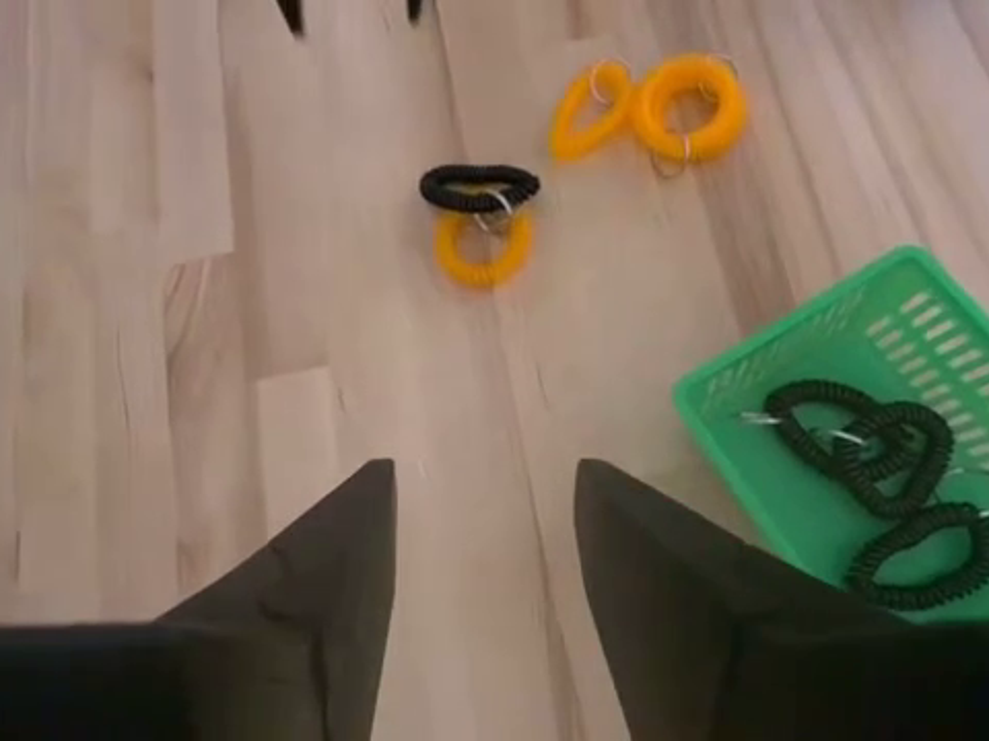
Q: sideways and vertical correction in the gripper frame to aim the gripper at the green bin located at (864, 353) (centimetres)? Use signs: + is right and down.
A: 19, 4
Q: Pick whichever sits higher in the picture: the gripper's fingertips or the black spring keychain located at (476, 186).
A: The black spring keychain located at (476, 186)
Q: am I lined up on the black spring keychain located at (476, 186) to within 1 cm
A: No
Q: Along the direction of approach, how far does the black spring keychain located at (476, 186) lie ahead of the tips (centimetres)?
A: 28
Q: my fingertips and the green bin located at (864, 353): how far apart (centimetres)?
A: 27
